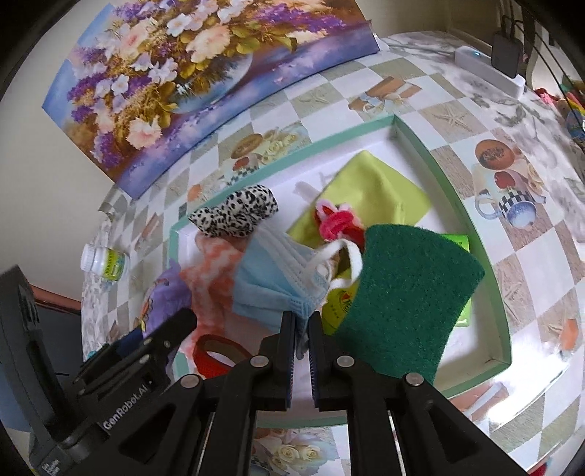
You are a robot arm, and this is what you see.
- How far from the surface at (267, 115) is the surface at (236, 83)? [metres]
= 0.091
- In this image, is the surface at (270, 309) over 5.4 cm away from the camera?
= Yes
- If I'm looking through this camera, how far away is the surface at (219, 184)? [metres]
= 0.281
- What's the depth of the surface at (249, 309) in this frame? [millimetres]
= 139
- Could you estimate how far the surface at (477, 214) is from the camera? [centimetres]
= 14.3
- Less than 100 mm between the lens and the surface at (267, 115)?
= No
